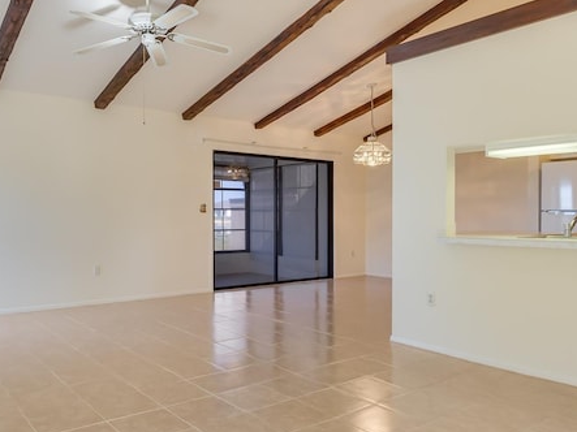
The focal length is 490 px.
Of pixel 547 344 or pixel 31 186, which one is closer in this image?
pixel 547 344

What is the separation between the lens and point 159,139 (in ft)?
22.4

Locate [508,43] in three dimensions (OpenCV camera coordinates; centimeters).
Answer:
(168, -133, 394)

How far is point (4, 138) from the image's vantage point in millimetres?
5460

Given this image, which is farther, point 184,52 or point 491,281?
point 184,52

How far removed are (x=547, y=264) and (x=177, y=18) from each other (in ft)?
10.7

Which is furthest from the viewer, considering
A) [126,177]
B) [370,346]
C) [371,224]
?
[371,224]

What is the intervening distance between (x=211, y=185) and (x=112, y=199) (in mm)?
1626

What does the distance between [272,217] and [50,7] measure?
5.05 meters

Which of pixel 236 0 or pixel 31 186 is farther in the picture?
pixel 31 186

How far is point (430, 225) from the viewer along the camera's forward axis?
14.5ft

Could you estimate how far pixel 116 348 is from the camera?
4198 mm

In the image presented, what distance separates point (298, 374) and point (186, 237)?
391 cm

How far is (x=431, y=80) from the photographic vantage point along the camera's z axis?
439 cm

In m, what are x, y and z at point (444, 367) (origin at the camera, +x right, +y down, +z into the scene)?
(1.20, 1.18, 3.94)

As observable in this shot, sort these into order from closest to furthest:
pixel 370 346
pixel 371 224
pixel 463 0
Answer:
pixel 370 346, pixel 463 0, pixel 371 224

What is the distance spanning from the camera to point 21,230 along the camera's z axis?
5.58 metres

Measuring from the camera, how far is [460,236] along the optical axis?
14.2 ft

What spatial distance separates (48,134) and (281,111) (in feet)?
11.2

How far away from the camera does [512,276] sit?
156 inches

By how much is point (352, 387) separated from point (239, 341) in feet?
4.74

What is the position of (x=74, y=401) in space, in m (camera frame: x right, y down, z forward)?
(-1.36, 1.18, 2.98)

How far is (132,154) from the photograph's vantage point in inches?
258
